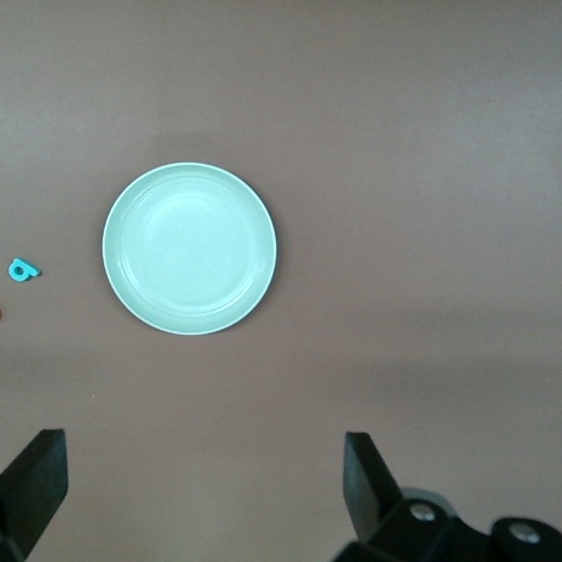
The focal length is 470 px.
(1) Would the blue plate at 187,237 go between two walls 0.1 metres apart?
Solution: No.
